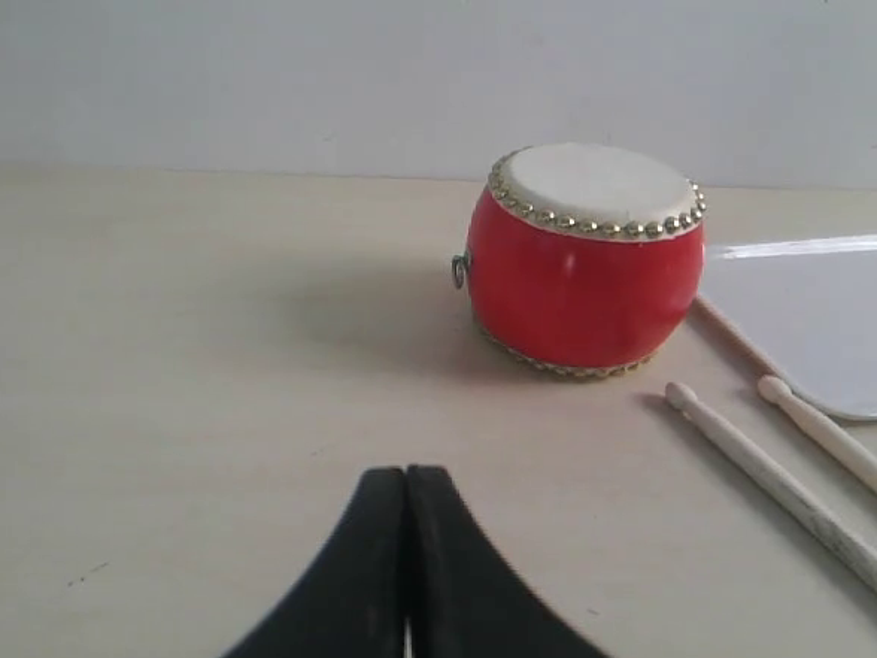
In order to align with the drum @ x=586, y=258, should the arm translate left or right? right
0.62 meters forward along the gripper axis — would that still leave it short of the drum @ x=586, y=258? no
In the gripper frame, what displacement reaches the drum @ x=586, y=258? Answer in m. right 0.097 meters; down 0.030 meters; forward 0.271 meters
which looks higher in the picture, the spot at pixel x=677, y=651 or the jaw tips the jaw tips
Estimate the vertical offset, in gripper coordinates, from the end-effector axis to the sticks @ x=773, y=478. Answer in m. down 0.131 meters
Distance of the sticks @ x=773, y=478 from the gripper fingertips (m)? around 0.318 meters
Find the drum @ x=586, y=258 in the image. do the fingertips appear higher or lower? lower
